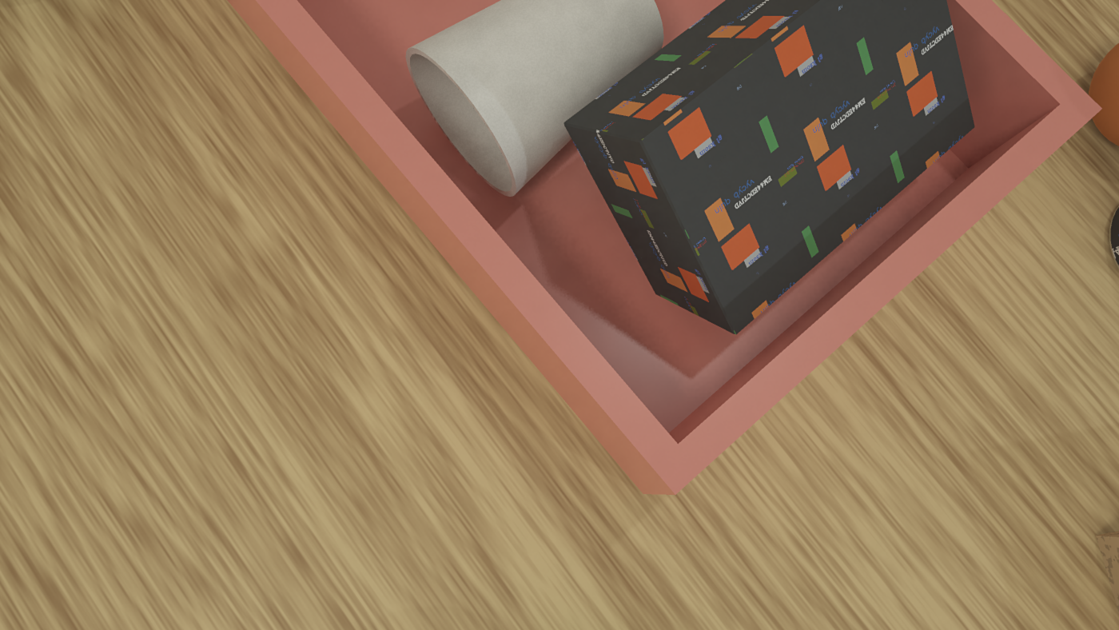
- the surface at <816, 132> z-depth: 12.9 inches
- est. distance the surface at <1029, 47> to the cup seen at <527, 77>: 9.0 inches
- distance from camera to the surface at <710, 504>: 14.8 inches
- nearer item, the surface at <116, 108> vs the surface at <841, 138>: the surface at <841, 138>
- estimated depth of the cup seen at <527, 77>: 13.2 inches
